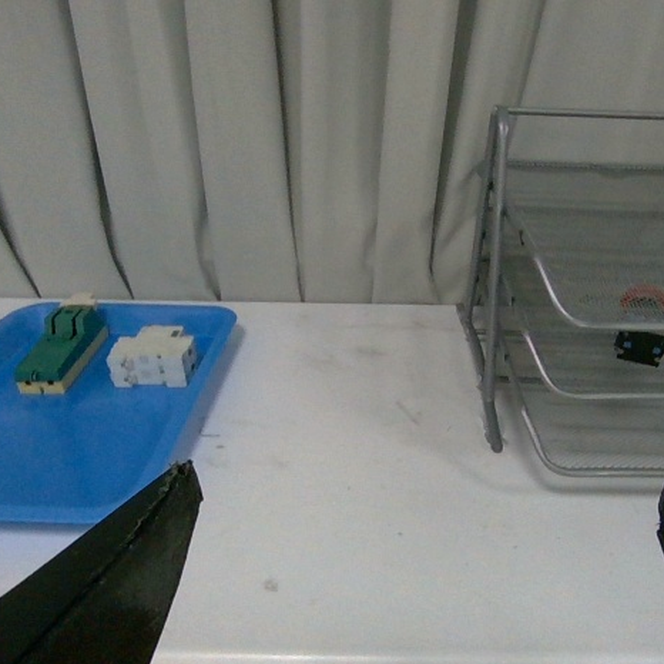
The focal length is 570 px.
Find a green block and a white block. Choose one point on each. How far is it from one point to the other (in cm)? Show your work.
Green block: at (60, 351), depth ~ 57.5 cm
White block: at (150, 356), depth ~ 55.7 cm
Gap in the image plane ~ 9.9 cm
Depth gap = 57.5 - 55.7 = 1.8 cm
Distance = sqrt(gap in the image plane**2 + depth gap**2) = sqrt(9.9**2 + 1.8**2) = 10.1 cm
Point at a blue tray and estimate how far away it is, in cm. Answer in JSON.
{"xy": [42, 429], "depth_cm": 51.7}
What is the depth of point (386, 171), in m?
0.634
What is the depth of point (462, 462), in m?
0.488
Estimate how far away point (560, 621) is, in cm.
36.3
